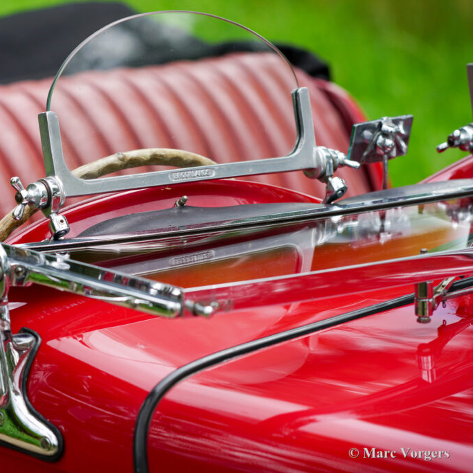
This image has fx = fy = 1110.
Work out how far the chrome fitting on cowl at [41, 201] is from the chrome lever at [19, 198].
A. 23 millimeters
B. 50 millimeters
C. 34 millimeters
A. 23 millimeters
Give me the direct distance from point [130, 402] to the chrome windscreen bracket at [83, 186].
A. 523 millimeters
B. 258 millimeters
B. 258 millimeters
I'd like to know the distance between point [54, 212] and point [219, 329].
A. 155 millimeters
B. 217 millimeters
B. 217 millimeters
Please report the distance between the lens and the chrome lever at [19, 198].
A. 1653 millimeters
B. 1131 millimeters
B. 1131 millimeters
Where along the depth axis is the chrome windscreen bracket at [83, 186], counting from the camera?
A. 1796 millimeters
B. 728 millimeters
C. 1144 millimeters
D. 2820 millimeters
C. 1144 millimeters
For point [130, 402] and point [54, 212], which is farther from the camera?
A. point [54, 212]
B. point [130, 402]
A. point [54, 212]
